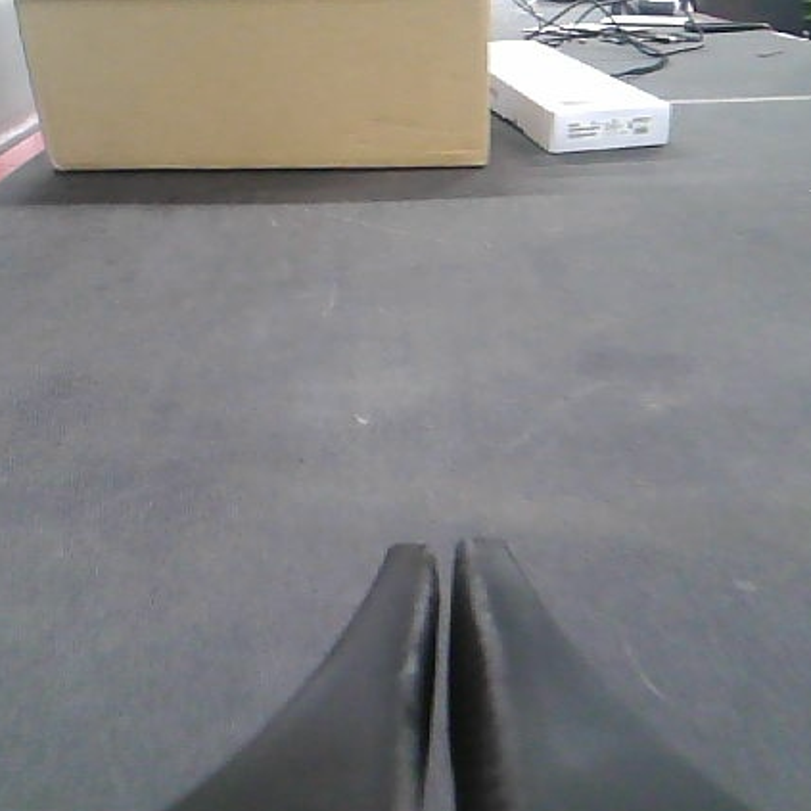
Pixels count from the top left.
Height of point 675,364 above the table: 0.0 inches
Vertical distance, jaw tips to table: 6.5 inches
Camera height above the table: 9.6 inches
